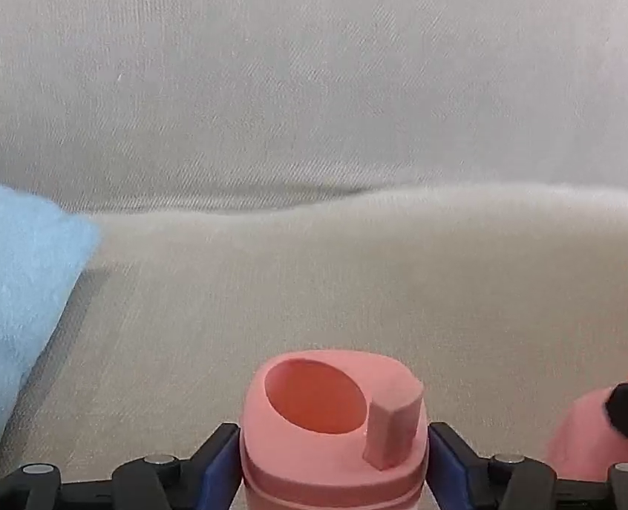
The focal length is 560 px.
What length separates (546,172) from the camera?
0.500 metres

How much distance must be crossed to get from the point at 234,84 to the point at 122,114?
9.7 centimetres

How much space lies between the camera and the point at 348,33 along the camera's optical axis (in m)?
0.429

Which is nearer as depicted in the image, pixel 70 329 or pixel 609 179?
pixel 70 329

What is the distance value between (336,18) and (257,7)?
0.209ft

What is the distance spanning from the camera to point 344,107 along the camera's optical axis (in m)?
0.457

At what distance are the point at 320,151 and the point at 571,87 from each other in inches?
9.57

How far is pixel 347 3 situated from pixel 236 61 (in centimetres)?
10.1

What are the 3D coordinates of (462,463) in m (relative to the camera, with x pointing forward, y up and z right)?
(0.106, -0.043, 0.031)

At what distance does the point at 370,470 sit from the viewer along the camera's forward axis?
11.5 cm

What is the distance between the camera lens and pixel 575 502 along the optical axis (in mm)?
83

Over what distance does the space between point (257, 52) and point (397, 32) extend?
0.116 metres

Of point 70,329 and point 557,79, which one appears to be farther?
point 557,79

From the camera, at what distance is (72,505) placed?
0.279 feet

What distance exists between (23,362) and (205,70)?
276mm

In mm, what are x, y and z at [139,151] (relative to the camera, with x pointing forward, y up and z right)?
(454, 89, -149)

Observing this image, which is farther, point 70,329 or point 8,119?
point 8,119

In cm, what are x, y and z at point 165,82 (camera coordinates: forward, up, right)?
(43.0, 14.2, -12.1)

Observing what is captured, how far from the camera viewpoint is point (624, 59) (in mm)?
453

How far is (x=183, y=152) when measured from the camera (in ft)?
1.505

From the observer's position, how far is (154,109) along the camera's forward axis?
1.442 feet
